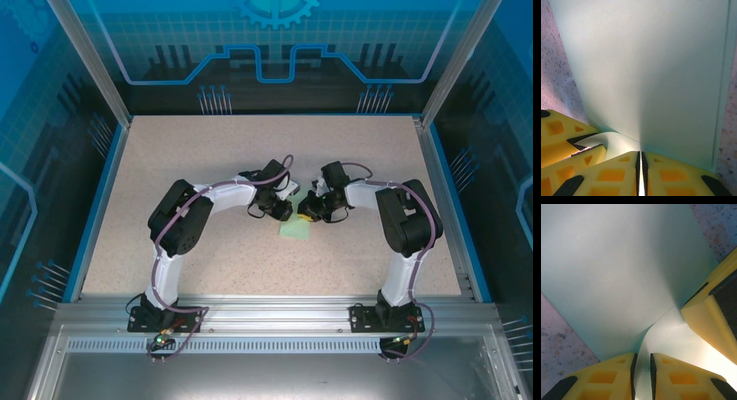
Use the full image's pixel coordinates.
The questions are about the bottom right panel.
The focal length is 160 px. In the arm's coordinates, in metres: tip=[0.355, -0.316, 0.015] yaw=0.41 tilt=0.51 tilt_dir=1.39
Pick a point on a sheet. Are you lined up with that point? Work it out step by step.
Sheet: pixel (605, 265)
Going straight down, the gripper lands at: (643, 359)
Gap right in the picture ≈ -0.021 m
Gap up in the picture ≈ 0.055 m
Picture right, in the arm's axes = (cos(yaw), sin(yaw)) = (cos(0.41), sin(0.41)) = (0.917, 0.399)
Picture up, in the arm's axes = (-sin(yaw), cos(yaw)) = (-0.399, 0.917)
Move = gap right × picture right + gap up × picture up = -0.021 × (0.917, 0.399) + 0.055 × (-0.399, 0.917) = (-0.041, 0.042) m
Target = tip + move = (0.355, -0.316) + (-0.041, 0.042) = (0.314, -0.274) m
Distance to move = √((-0.041)² + 0.042²) = 0.059 m
Lined up (within 0.02 m)? 0.059 ≥ 0.02, so no
